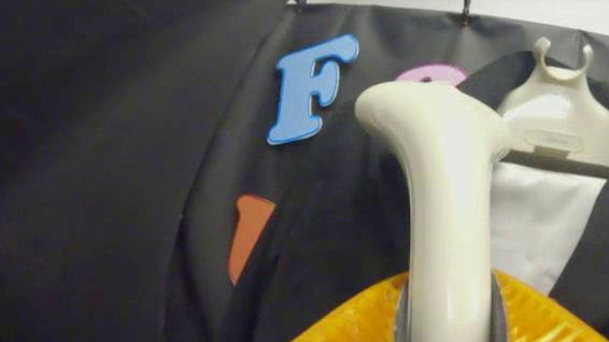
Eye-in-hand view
Taking point (437, 170) as the closer one, how much farther is point (365, 9)? Measure in centimeters. Return JSON.
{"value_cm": 82.2}
Taking point (456, 284) as the closer one, how much farther is point (418, 147)? Measure in centimeters. Return JSON.
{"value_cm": 3.4}
Taking point (538, 308) as the closer one, how much farther is point (580, 137)? Measure in centimeters. Return JSON.
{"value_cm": 10.2}
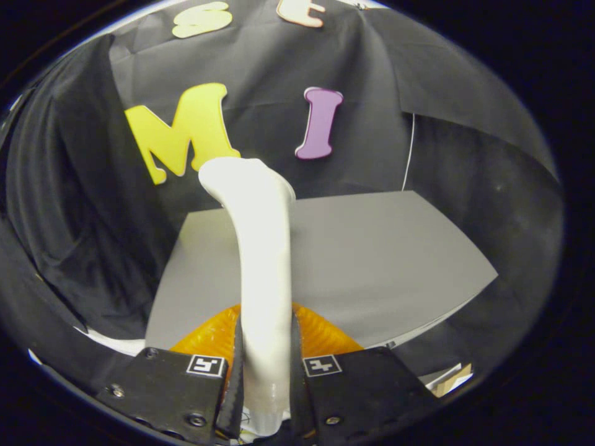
Taking point (435, 254) as the closer one, how much farther is point (359, 184)? Measure in centimeters. Return JSON.
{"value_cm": 52.9}
Taking point (114, 158) as the closer one, how much farther is point (165, 228)? Measure in centimeters. Return JSON.
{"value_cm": 12.4}
